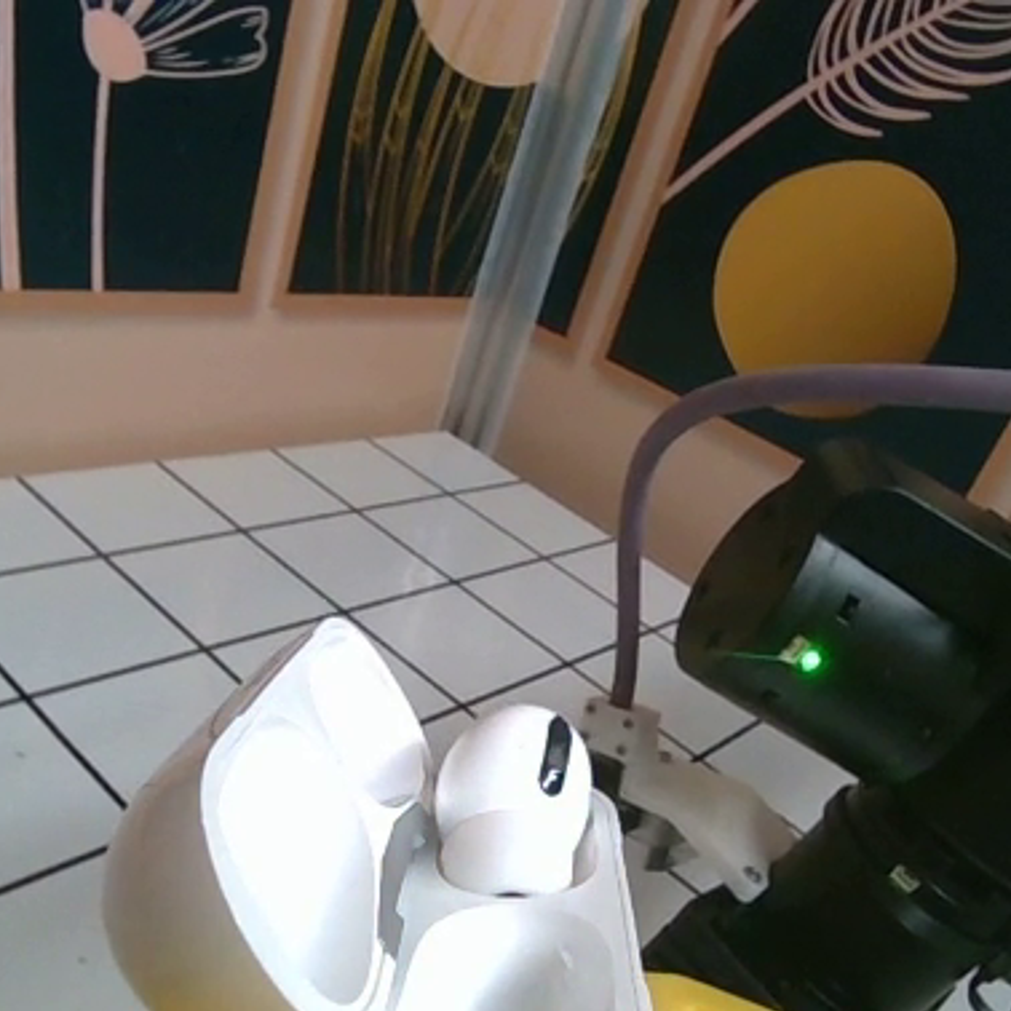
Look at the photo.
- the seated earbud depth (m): 0.098
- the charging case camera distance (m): 0.069
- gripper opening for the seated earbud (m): 0.015
